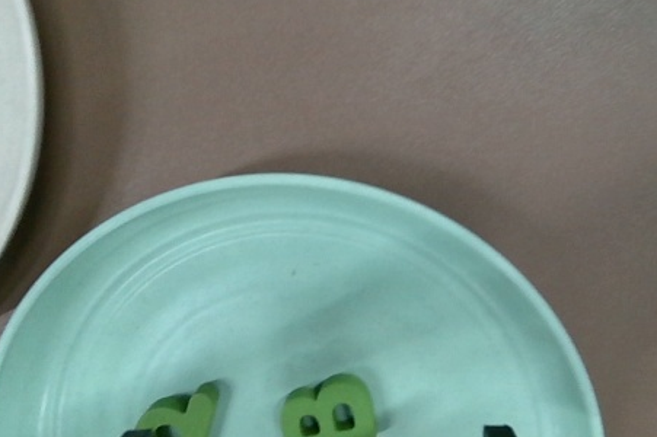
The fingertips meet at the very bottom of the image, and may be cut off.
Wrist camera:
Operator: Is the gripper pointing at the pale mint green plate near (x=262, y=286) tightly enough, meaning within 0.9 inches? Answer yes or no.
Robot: No.
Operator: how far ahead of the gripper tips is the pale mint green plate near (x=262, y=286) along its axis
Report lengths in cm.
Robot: 3.4
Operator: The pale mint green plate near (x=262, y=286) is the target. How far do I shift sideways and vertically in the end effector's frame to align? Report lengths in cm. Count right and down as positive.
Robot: -2.1, -3.7
